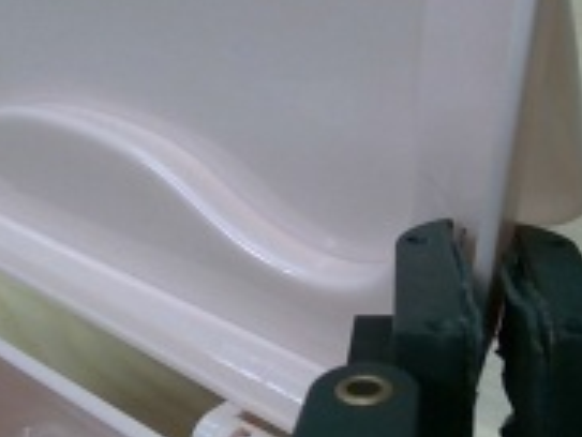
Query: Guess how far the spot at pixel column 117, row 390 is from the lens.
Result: 30.3 cm
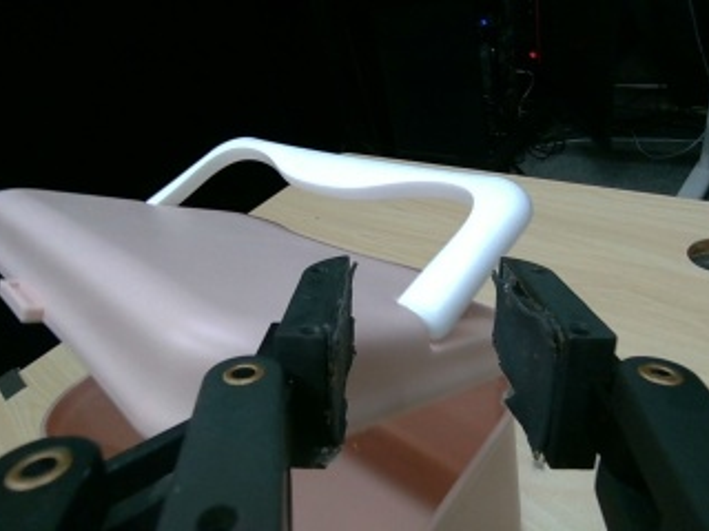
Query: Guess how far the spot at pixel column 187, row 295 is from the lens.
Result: 12.4 cm
